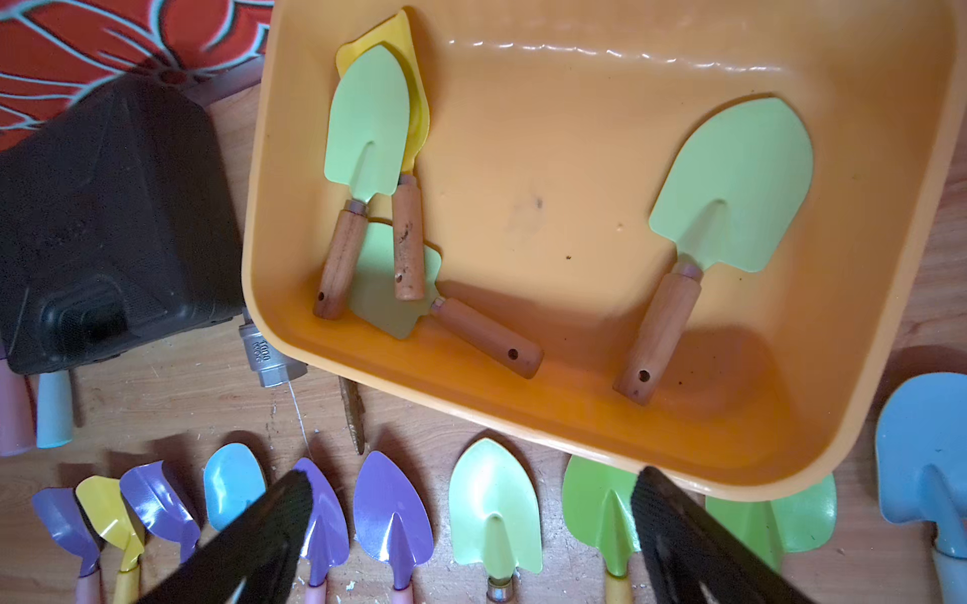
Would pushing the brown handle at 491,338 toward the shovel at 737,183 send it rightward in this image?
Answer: Yes.
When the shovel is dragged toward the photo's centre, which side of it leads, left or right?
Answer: Left.
